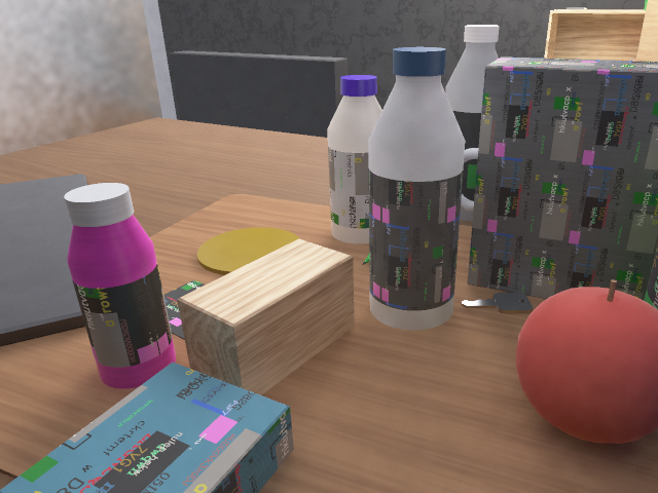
Seen from the camera, of the bottle seen at column 352, row 157 and the key seen at column 504, row 303 the further one is the bottle.
By my estimate, the surface at column 374, row 283 is 13.7 inches from the camera.
The image puts the surface at column 128, row 330 at a depth of 11.4 inches.
Relative to the camera, the surface at column 239, row 343 sits at a depth of 10.5 inches.
